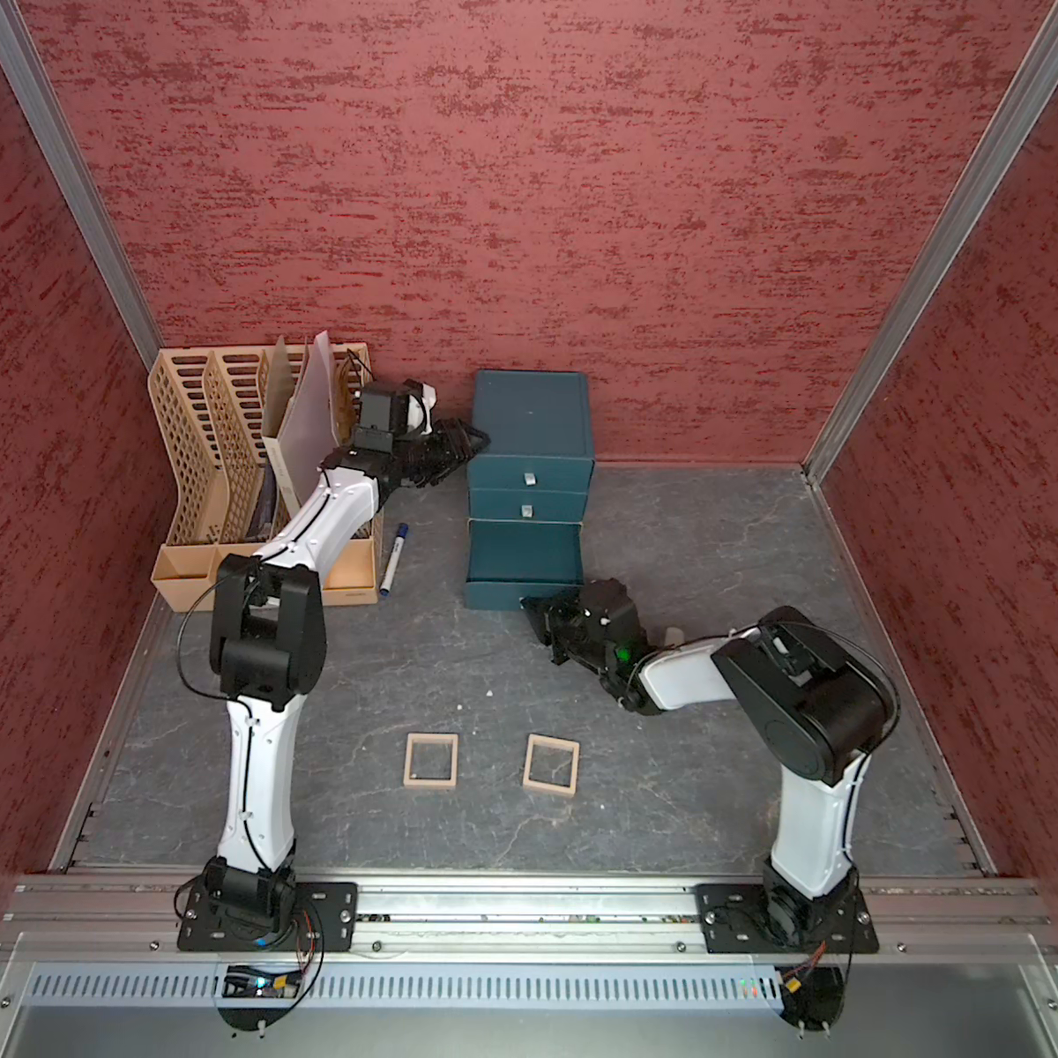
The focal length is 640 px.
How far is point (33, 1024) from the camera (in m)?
0.71
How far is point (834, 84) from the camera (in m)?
0.77
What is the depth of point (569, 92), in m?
0.78
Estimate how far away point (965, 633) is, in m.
0.90
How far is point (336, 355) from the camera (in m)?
1.02
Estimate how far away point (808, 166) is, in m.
0.85
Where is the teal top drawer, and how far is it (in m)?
(567, 473), 0.962 m
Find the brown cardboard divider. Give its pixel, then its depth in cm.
(276, 364), 99.5 cm
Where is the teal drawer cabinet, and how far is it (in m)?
(537, 465), 0.963 m
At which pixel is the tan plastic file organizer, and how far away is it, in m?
(210, 401), 0.991 m
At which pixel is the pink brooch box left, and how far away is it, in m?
(429, 759), 0.880 m
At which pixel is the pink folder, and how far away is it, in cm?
(311, 424), 94.5 cm
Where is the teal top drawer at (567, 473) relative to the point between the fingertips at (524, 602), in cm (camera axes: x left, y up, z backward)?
-6.4, 19.6, 1.9
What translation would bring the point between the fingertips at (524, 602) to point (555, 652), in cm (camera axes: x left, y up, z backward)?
-4.0, -6.2, 7.5
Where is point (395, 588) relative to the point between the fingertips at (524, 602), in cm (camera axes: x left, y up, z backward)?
20.7, 1.5, -6.7
